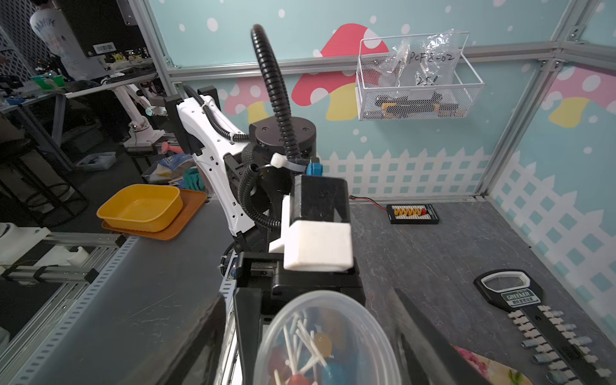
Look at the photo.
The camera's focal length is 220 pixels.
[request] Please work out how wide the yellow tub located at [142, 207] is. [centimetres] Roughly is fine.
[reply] 26
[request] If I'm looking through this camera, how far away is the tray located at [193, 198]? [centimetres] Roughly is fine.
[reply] 84
